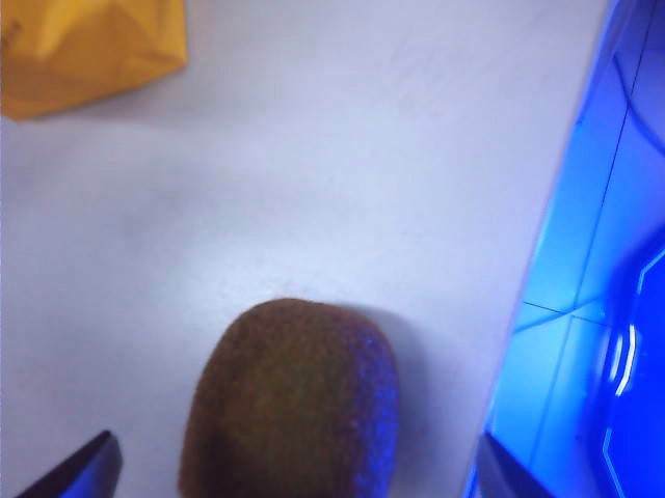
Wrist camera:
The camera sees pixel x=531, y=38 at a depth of 163 millimetres.
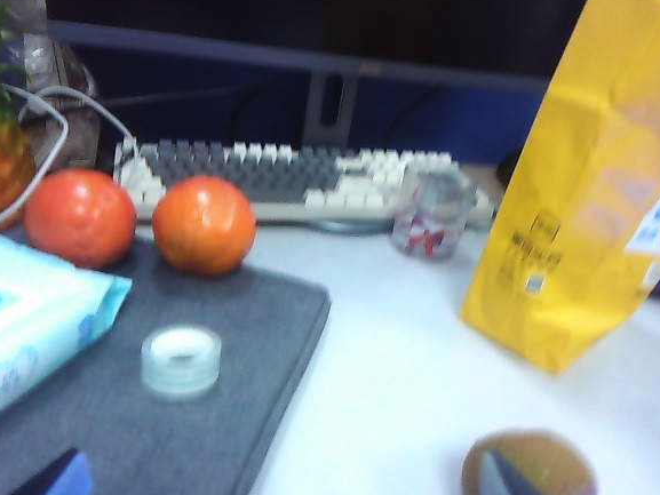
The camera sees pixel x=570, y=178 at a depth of 359 millimetres.
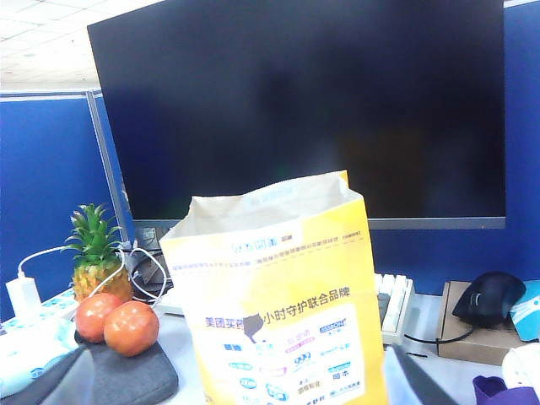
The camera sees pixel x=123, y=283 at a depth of 730 millimetres.
